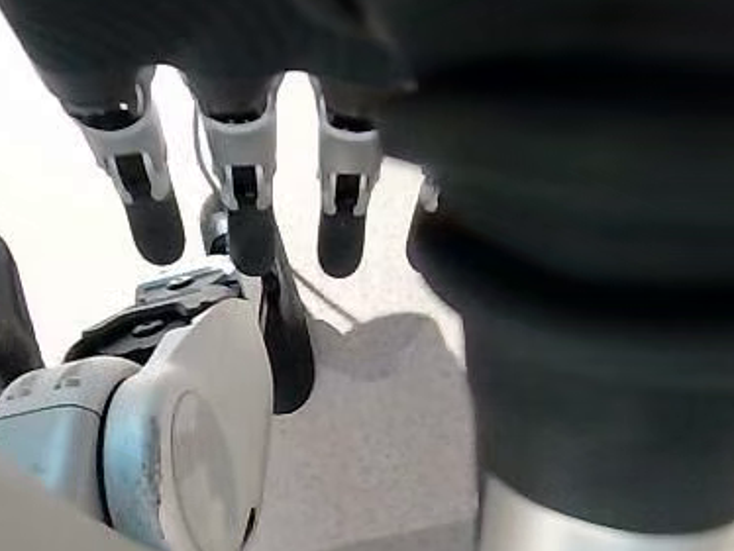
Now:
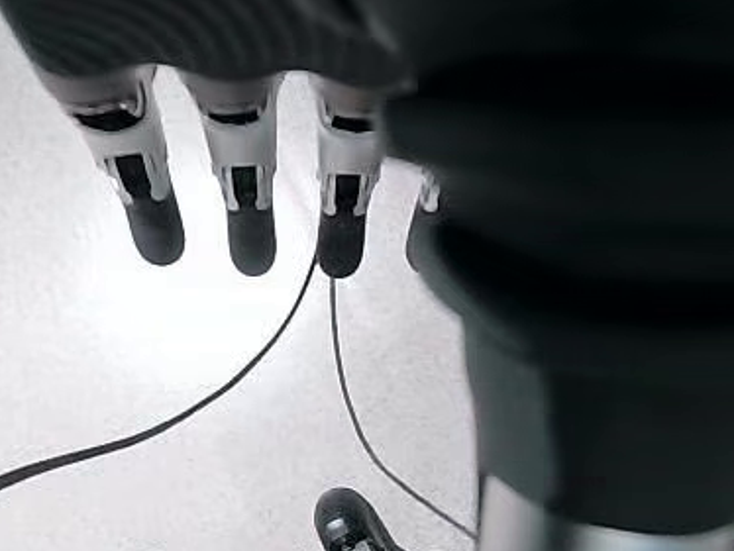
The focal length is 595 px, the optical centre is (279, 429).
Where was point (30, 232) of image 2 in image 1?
out of view
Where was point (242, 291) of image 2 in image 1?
out of view
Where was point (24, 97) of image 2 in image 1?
out of view
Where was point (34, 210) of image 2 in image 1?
out of view
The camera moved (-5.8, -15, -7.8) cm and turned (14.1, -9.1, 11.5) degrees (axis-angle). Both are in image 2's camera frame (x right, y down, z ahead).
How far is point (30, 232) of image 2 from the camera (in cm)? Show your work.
Match in image 1: out of view, so can't triangulate
Estimated depth ≈ 68.2 cm
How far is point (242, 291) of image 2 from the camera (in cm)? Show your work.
Match in image 1: out of view, so can't triangulate
Estimated depth ≈ 62.6 cm
